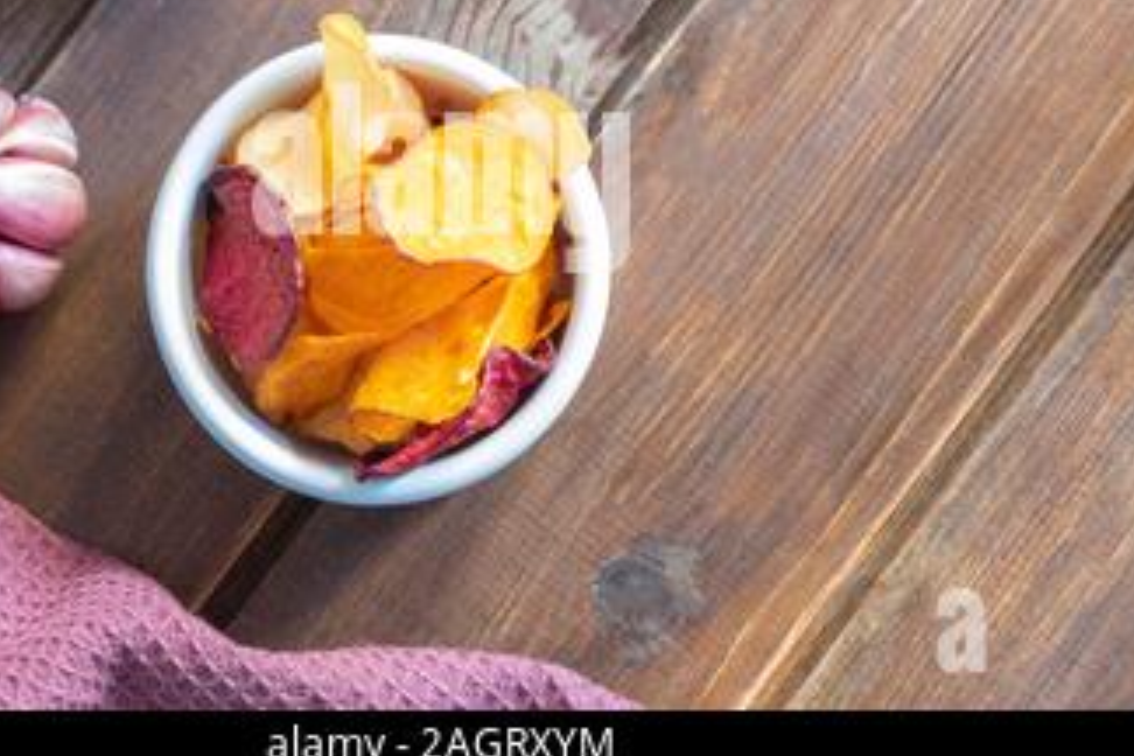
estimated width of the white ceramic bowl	9 cm
